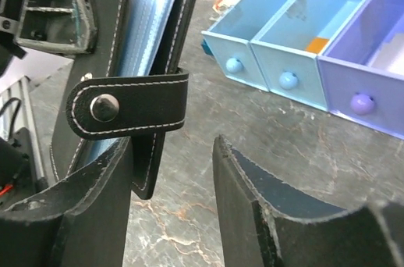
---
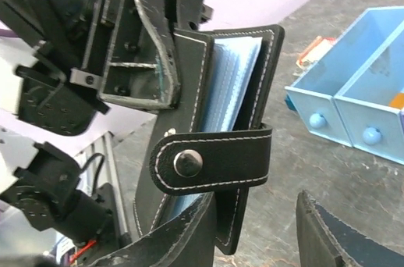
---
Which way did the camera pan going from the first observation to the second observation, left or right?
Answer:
left
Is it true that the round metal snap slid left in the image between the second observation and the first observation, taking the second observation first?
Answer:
yes
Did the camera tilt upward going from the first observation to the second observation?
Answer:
yes
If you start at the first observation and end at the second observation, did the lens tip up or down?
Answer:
up
